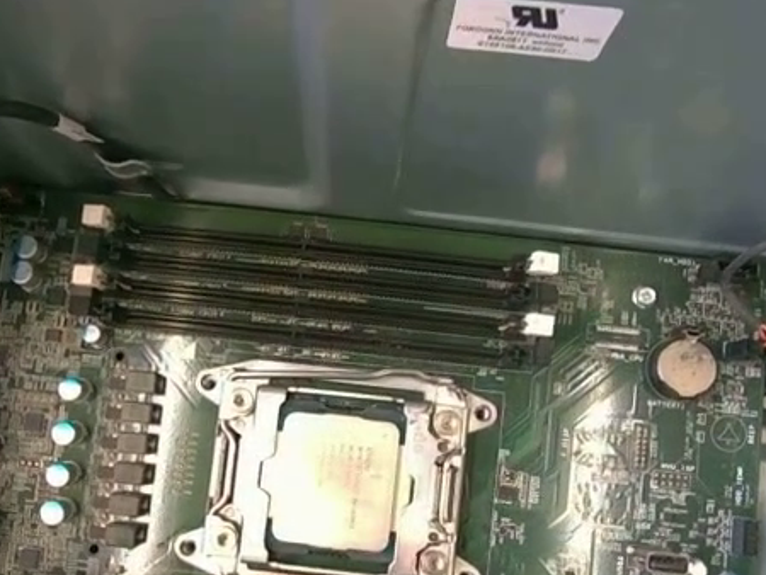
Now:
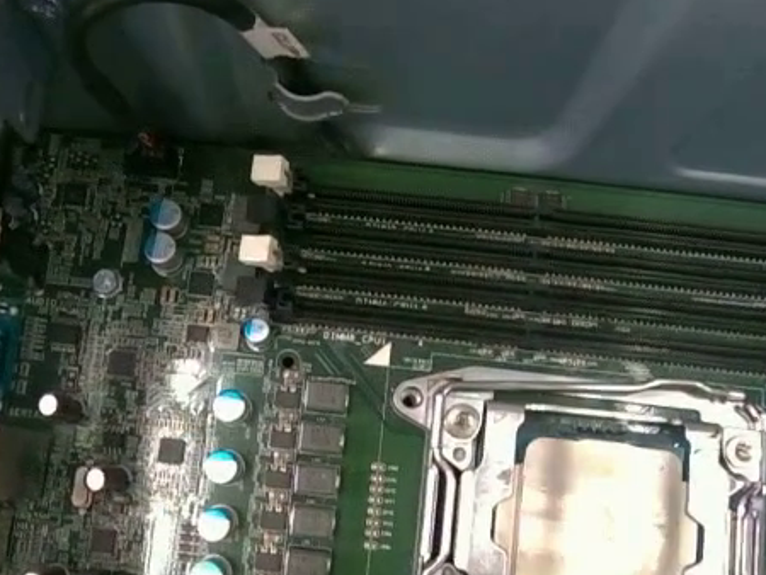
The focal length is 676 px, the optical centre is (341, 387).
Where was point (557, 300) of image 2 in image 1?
[320, 309]
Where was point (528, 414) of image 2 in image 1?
[291, 395]
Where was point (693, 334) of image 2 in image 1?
[421, 335]
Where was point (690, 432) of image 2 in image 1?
[407, 409]
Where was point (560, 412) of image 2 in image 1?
[316, 393]
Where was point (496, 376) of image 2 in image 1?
[272, 367]
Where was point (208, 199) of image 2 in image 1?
[63, 233]
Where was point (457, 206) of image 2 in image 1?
[245, 239]
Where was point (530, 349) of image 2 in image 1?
[299, 346]
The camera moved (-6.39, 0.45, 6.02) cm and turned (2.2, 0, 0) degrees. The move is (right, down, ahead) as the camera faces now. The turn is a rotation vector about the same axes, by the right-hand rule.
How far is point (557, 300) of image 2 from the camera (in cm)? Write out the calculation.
In image 1: (320, 309)
Lens distortion: small
Without the rotation = (320, 309) rotated by (-2.2, 0, 0) degrees = (320, 335)
Parallax in x = 320 − 557 = -237 px
Pixels from centre = 320 − 341 = -21 px
Depth = (focal length × move right − pixels from centre × move ahead) ÷ parallax = (676 × (-6.39) − (-21) × 6.02) ÷ (-237) = (-4319.64 − (-126.42)) ÷ (-237) = -4193.22 ÷ (-237) = 17.7 cm
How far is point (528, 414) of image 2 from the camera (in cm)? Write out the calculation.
In image 1: (291, 395)
Lens distortion: small
Without the rotation = (291, 395) rotated by (-2.2, 0, 0) degrees = (291, 421)
Parallax in x = 291 − 528 = -237 px
Pixels from centre = 291 − 341 = -50 px
Depth = (focal length × move right − pixels from centre × move ahead) ÷ parallax = (676 × (-6.39) − (-50) × 6.02) ÷ (-237) = (-4319.64 − (-301)) ÷ (-237) = -4018.64 ÷ (-237) = 17.0 cm
